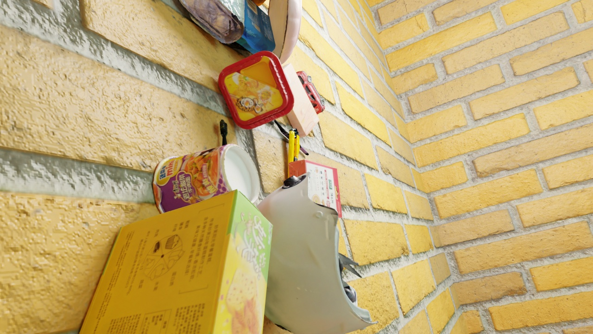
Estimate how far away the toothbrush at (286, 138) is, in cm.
93.3
